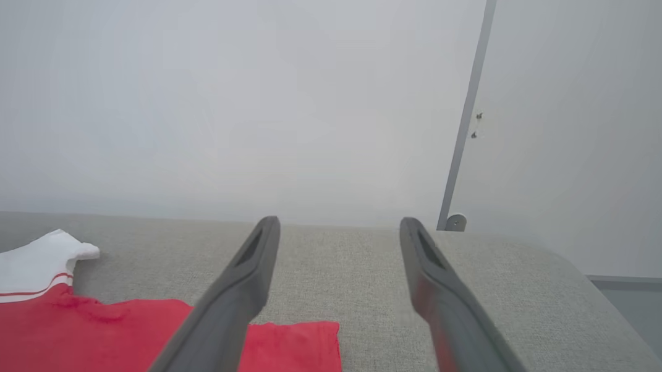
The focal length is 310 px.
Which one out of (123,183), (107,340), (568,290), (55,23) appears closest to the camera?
(107,340)

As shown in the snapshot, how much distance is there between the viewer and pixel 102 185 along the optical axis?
601mm

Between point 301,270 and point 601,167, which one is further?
point 601,167

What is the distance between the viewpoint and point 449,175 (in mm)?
570

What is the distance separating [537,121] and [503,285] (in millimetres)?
401

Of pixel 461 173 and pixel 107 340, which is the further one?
pixel 461 173

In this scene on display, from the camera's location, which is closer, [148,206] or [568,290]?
[568,290]

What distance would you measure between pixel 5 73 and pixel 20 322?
1.611 ft

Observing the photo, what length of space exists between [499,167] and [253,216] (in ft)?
1.703

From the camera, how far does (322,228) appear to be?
17.05 inches

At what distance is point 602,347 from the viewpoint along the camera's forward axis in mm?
272

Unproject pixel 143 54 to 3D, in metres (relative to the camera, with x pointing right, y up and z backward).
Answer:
(-0.302, 0.212, -0.480)

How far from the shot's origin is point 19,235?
0.405 metres

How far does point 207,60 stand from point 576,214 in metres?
0.823

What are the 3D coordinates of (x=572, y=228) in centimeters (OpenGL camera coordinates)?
(56.0, -9.9, -69.4)

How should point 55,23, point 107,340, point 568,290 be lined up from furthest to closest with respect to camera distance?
point 55,23 → point 568,290 → point 107,340

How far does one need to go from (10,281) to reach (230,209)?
333 millimetres

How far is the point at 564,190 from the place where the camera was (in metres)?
0.650

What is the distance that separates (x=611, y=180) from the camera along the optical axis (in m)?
0.635

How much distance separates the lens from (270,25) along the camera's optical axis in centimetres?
45.6

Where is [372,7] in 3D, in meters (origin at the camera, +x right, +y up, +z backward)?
(0.062, 0.267, -0.442)

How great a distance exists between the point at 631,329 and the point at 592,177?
46.0 centimetres

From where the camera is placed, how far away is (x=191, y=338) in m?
0.065
